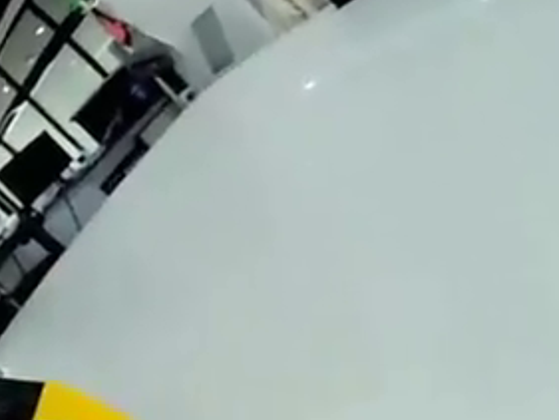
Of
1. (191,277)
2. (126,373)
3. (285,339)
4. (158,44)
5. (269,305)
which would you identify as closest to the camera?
(285,339)

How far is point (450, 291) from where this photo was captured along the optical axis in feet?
0.476

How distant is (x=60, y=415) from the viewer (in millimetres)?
123

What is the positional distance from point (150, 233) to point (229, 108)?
32.7 cm

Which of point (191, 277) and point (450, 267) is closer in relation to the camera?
point (450, 267)

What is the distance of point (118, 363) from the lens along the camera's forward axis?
24.7 cm

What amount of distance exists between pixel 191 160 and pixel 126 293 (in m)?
0.272

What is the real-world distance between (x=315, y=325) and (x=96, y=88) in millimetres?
3707

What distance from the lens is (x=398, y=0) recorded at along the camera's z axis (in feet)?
1.851

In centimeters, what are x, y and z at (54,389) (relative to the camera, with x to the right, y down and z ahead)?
(-8.2, 6.7, 13.0)

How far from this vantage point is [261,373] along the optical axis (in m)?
0.169

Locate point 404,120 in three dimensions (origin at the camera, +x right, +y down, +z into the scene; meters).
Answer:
(0.086, -0.061, 0.273)

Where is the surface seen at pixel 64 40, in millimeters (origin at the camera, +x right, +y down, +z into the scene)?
(-1734, -1535, 3094)

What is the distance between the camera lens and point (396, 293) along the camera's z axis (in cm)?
16.1

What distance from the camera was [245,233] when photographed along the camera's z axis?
0.941 feet

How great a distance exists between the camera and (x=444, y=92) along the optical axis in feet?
0.876

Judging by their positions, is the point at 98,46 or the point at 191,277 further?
the point at 98,46

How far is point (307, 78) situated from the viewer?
524mm

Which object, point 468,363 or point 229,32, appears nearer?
point 468,363

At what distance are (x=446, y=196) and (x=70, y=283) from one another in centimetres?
48.0

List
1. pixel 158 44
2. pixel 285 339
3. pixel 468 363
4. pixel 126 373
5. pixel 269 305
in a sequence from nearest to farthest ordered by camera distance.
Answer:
1. pixel 468 363
2. pixel 285 339
3. pixel 269 305
4. pixel 126 373
5. pixel 158 44

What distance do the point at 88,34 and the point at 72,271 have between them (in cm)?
323.8

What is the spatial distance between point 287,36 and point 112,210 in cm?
60.5
